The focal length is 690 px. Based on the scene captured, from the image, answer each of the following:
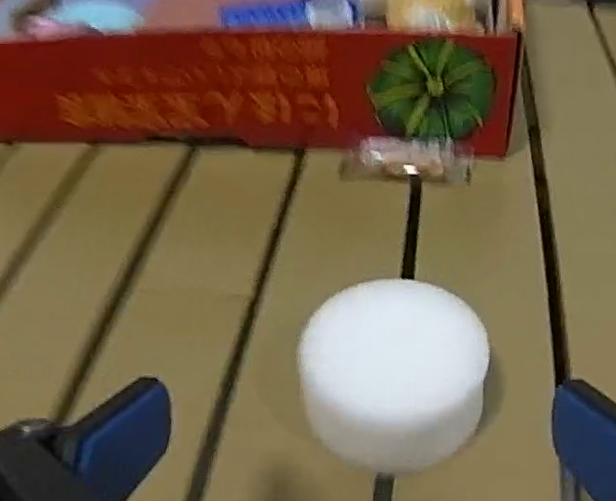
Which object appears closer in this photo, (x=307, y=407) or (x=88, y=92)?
(x=307, y=407)

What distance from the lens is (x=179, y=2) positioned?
17.30 inches

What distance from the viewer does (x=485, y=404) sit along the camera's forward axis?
23.0cm

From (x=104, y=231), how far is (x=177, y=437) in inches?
4.91

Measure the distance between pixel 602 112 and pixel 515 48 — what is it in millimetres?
98

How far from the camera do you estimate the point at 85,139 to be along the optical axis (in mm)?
378

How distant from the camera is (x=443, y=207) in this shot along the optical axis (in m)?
0.311

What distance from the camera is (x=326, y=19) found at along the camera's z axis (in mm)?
349

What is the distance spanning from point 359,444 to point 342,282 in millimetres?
87

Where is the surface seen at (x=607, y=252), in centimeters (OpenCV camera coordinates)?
(12.7, 0.2, 27.7)

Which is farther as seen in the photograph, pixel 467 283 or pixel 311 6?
pixel 311 6

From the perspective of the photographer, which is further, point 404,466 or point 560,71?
point 560,71

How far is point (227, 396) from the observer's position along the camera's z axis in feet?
0.826

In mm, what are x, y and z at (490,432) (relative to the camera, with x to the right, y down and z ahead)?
(60, 61, 221)

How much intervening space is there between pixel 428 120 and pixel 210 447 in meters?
0.185

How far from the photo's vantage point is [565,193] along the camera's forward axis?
0.309m

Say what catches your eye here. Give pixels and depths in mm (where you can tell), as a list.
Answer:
- short white foam cylinder [395, 383]: 202 mm
- small clear-wrapped snack packet [406, 161]
- green melon [431, 92]: 315 mm

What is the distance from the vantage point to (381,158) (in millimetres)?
326
